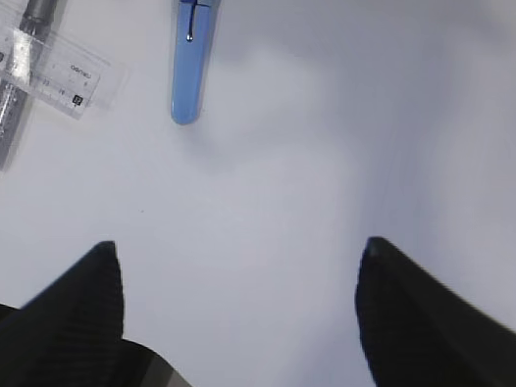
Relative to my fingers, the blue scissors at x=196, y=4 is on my left.
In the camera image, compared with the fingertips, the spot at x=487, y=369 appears lower.
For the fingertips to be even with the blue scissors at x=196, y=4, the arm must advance 181mm.
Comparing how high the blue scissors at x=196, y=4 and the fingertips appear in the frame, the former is higher.
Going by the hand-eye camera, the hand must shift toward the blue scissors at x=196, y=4 up.
